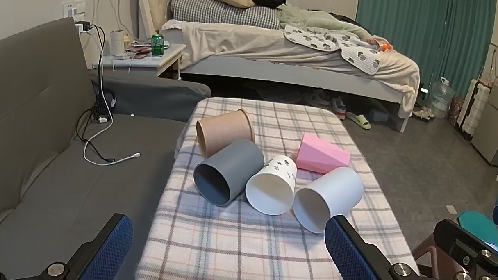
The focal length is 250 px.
Estimate the grey cup near x=228, y=172's real width, not how big it looks in the image. A rough figure will do. My estimate is 66 mm.
Guess how far the counter near x=257, y=268 is from the lens. A rough figure will do. Close to 287 mm.
Which is the far one, the tan cup near x=224, y=131 or the bed near x=278, y=51? The bed is further.
